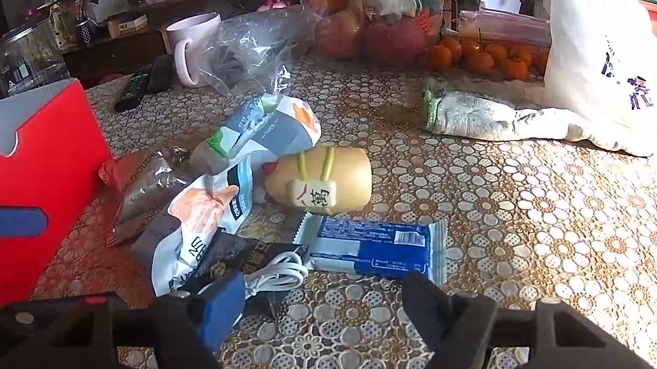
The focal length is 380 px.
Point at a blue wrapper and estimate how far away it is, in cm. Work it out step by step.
Pixel: (343, 246)
Opposite edges: (308, 245), (444, 253)
Apparent size = sqrt((444 - 308)^2 + (253 - 245)^2) = 136 px
True size: about 8.6 cm
Distance = focal length * true size / apparent size = 380 * 8.6 / 136 = 24.0 cm
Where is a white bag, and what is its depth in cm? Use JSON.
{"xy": [611, 70], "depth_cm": 28.7}
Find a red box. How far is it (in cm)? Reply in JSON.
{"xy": [29, 149], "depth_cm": 24.9}
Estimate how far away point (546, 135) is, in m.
0.327
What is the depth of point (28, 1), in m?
1.723
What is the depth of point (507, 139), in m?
0.334
